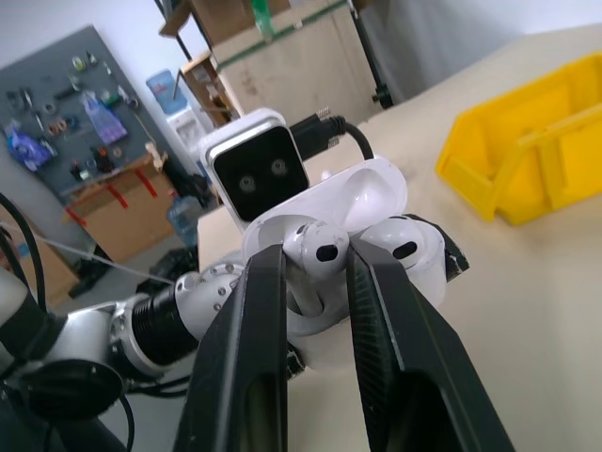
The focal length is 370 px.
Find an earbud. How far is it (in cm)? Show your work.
Position in the image: (316, 247)
Edge pixels: (298, 229), (343, 267)
Apparent size = sqrt((343 - 298)^2 + (267 - 229)^2) = 59 px
Real size ≈ 1.5 cm
Distance from the camera = focal length * real size / apparent size = 370 * 1.5 / 59 = 9.4 cm
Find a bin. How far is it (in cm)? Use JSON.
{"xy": [521, 155], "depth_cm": 27.9}
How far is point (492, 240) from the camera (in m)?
0.321
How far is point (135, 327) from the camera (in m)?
0.259
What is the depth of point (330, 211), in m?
0.151
